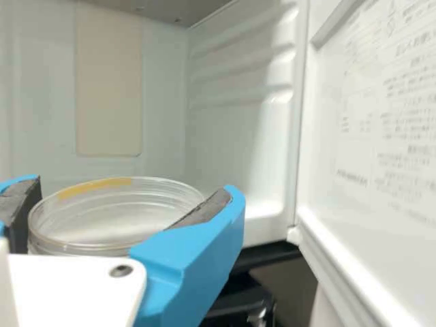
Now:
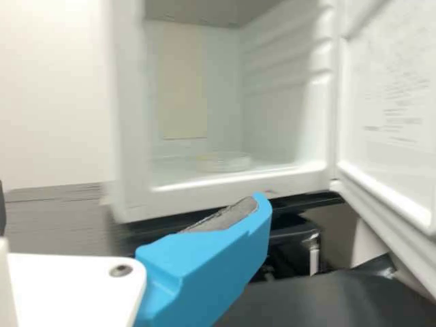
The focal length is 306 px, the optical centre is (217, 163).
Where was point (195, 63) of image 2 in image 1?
[131, 64]
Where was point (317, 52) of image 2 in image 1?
[277, 62]
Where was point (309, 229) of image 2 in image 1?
[258, 299]
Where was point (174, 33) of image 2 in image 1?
[104, 23]
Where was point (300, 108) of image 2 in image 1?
[254, 132]
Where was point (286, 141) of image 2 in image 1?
[236, 170]
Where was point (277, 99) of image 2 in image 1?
[228, 118]
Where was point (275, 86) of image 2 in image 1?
[226, 101]
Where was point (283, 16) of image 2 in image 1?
[238, 15]
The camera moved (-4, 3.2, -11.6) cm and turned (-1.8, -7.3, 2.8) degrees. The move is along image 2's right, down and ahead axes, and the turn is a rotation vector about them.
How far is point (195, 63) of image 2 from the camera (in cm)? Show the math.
Match in image 1: (131, 64)
Lens distortion: small
With the camera's turn undone = (131, 64) rotated by (1.8, 7.3, -2.8) degrees = (166, 60)
Shift in x = 166 - 195 = -29 px
Pixels from centre = 166 - 217 = -51 px
Depth = (focal length × move right - pixels from centre × move ahead) / shift = (306 × (-4) - (-51) × (-11.6)) / (-29) = (-1224 - 591.6) / (-29) = -1815.6 / (-29) = 62.6 cm
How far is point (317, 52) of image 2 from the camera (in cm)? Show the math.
Match in image 1: (277, 62)
Lens distortion: small
With the camera's turn undone = (277, 62) rotated by (1.8, 7.3, -2.8) degrees = (314, 44)
Shift in y = 44 - 52 = -8 px, too small to triangulate
Depth ≈ 44.0 cm
